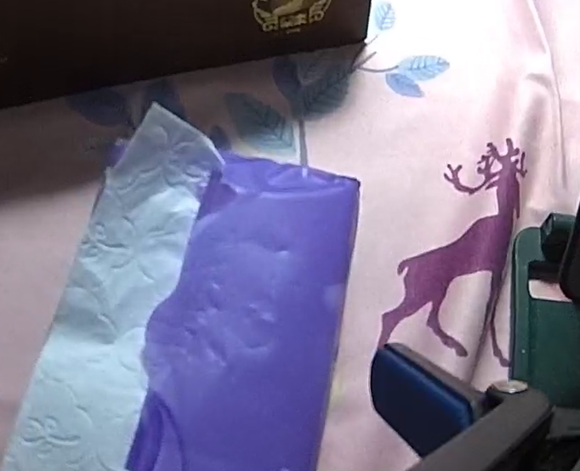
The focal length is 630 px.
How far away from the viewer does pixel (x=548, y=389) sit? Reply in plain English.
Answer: Depth: 265 mm.
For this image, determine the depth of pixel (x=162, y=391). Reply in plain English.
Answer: About 197 mm from the camera.
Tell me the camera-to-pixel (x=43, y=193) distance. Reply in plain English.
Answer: Approximately 312 mm.
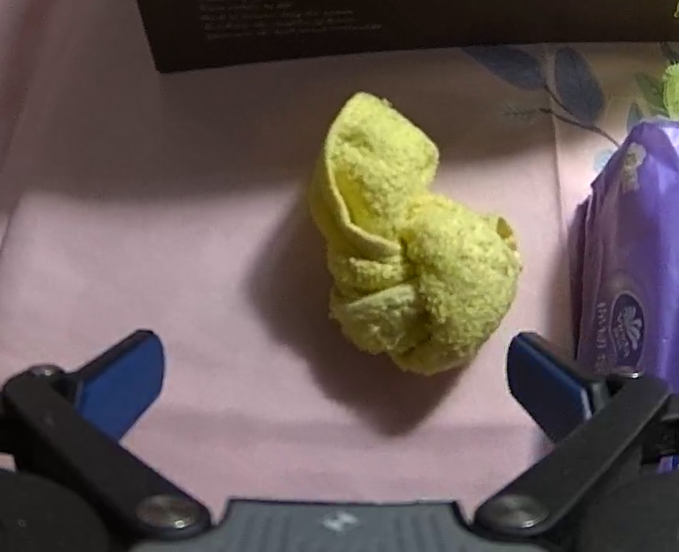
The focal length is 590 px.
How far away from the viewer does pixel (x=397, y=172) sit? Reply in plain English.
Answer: Depth: 194 mm.
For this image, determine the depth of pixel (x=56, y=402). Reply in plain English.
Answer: About 89 mm from the camera.
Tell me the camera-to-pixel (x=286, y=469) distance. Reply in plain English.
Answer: Approximately 202 mm.
